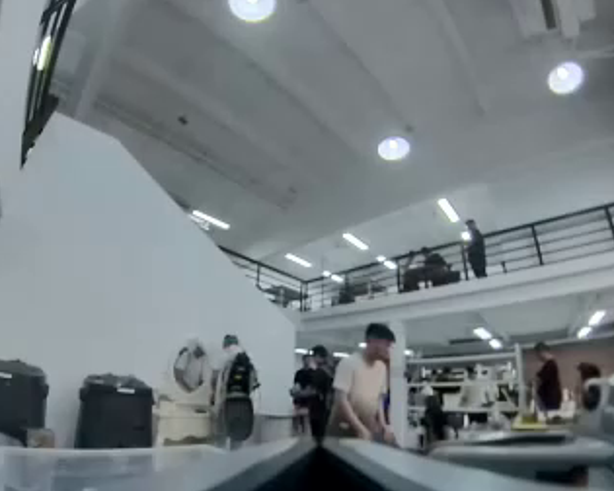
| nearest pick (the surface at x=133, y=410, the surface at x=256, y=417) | surface at x=133, y=410 |
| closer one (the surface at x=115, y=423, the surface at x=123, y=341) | surface at x=115, y=423 |
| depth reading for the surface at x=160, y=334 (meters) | 2.95 |
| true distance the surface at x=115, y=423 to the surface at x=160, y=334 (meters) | 1.30 |
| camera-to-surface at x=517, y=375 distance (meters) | 3.74 |
